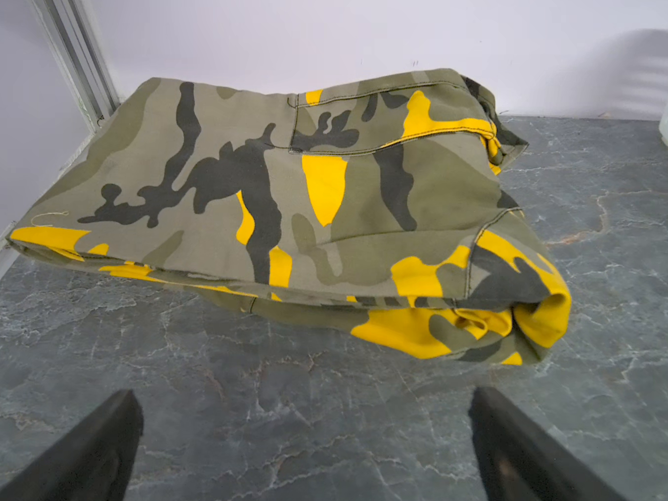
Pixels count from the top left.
Lining the jaws up with the stitched pocket requires a translation of 7.8 cm right and 2.8 cm up.
Along where the gripper points, the separation between its tips and the trousers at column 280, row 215 is 15.9 cm.
Lining my fingers up with the trousers takes a sideways move of 0.9 cm left.
Depth-wise, along the approach, the stitched pocket lies in front of the fingers by 22.7 cm.
